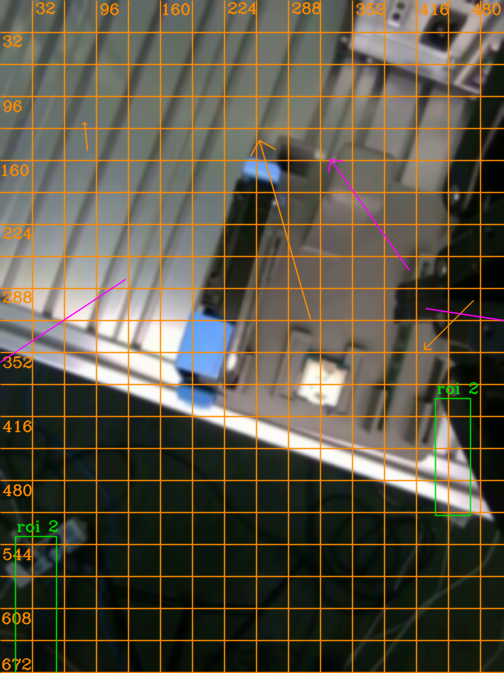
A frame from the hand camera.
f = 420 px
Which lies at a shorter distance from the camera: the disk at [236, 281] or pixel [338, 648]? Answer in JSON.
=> {"answer": "disk at [236, 281]"}
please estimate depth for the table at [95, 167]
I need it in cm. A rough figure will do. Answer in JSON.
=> {"answer_cm": 35}
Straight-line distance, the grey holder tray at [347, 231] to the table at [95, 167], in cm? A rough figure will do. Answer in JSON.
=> {"answer_cm": 23}
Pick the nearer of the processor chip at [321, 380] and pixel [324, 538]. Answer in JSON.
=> {"answer": "processor chip at [321, 380]"}
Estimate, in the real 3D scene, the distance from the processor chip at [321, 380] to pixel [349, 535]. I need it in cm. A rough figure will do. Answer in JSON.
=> {"answer_cm": 99}
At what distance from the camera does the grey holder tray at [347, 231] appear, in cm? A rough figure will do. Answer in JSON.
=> {"answer_cm": 26}
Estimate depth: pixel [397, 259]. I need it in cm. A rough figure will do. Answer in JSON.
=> {"answer_cm": 34}
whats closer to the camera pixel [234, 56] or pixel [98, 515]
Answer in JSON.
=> {"answer": "pixel [234, 56]"}
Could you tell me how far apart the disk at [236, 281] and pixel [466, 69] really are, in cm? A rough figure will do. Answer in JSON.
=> {"answer_cm": 29}
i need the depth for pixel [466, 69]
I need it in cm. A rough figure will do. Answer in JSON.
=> {"answer_cm": 32}
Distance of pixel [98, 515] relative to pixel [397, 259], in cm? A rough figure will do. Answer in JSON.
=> {"answer_cm": 111}
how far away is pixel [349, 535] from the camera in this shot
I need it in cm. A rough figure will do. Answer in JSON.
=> {"answer_cm": 115}
